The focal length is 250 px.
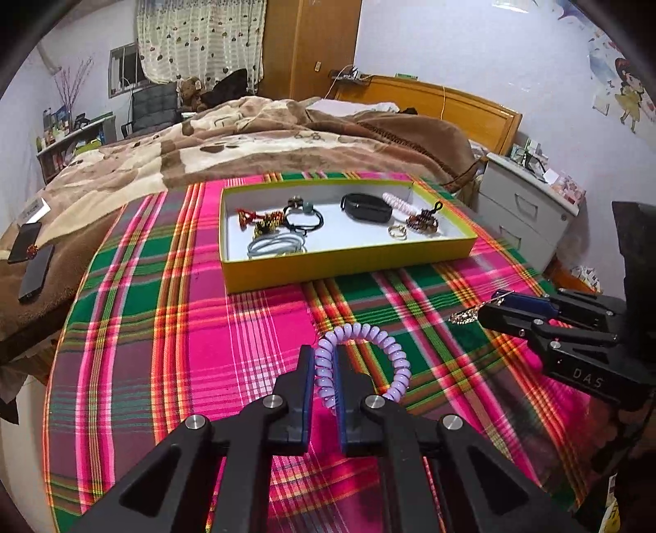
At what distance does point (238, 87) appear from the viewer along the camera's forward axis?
5.639 feet

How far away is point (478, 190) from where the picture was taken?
2.595ft

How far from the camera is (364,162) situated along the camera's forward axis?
64.1 cm

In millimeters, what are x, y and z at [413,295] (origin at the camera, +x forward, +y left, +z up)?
(222, -82, -8)

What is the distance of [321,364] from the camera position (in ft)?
0.40

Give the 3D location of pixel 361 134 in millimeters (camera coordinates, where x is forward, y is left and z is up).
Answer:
(905, -151, 635)

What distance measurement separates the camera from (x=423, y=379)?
0.16 m

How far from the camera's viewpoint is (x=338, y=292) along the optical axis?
0.21m

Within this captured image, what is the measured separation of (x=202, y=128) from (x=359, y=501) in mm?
1303

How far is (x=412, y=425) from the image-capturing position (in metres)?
0.07

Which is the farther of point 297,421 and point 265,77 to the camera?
point 265,77

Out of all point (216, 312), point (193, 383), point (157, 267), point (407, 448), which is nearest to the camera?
point (407, 448)

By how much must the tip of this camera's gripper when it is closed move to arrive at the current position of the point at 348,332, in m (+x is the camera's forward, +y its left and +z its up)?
(0.004, -0.013, 0.010)

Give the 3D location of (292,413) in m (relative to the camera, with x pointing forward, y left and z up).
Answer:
(0.076, 0.011, -0.042)

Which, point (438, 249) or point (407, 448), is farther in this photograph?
point (438, 249)

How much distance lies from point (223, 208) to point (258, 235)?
55mm

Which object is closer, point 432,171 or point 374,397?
point 374,397

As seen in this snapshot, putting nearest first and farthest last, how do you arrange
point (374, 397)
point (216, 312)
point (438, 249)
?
point (374, 397) → point (216, 312) → point (438, 249)

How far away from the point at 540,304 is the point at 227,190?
1.118 feet

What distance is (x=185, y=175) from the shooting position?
50.6cm

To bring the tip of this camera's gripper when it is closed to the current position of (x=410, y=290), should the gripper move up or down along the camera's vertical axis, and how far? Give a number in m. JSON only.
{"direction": "up", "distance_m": 0.031}

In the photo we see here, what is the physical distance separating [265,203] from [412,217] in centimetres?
19.2

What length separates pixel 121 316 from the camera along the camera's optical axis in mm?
165

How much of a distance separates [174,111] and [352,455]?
99.68 inches

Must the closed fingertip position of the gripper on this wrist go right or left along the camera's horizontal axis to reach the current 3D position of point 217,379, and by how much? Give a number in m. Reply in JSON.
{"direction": "left", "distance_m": 0.070}

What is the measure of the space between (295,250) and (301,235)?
0.096ft

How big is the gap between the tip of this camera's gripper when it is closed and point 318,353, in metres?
0.004
